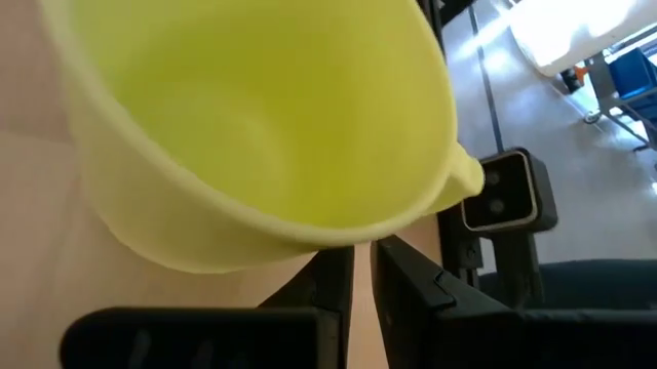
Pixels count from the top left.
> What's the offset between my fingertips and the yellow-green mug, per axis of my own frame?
Left 3.9 cm, up 3.7 cm, forward 4.8 cm
